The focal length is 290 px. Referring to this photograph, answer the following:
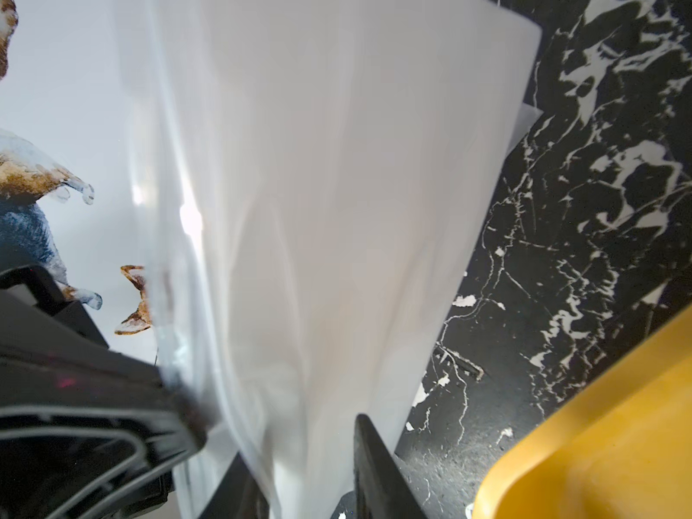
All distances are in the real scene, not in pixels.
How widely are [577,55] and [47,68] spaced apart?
0.61 m

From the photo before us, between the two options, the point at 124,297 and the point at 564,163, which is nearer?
the point at 564,163

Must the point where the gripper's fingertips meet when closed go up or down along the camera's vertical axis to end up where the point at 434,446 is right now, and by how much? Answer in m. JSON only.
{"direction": "down", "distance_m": 0.068}

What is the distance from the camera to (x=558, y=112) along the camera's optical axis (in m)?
0.18

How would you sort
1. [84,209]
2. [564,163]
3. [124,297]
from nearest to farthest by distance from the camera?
[564,163]
[84,209]
[124,297]

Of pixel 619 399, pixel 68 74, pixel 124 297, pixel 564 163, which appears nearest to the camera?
pixel 619 399

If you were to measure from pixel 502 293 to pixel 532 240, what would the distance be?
0.03 metres

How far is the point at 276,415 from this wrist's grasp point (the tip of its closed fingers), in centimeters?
3.1

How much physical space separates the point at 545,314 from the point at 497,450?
80mm

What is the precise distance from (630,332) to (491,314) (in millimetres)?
58

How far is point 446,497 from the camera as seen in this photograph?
0.653 ft

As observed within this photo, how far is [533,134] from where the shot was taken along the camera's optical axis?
0.19 meters

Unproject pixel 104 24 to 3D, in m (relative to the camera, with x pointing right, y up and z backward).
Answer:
(-0.368, 0.334, -0.404)

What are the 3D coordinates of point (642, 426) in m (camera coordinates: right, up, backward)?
(0.131, -0.070, -0.146)

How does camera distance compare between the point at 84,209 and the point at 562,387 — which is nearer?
the point at 562,387

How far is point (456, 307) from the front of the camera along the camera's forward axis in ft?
0.68

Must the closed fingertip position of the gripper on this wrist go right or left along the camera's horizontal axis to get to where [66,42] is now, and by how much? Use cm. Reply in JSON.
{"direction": "left", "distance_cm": 39.7}

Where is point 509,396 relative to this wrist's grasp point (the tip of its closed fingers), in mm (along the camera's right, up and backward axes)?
(105, -23, -88)

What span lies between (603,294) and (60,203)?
2.180 ft

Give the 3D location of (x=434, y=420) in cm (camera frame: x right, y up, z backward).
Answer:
(5.9, -10.4, -20.8)

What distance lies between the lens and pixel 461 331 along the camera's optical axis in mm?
202

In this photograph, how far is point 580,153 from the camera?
0.567ft

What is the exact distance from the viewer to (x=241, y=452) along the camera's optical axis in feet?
0.23

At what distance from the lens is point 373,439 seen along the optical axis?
0.08 meters

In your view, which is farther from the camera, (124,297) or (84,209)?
(124,297)

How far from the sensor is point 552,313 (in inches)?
6.83

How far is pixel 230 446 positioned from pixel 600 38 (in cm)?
24.5
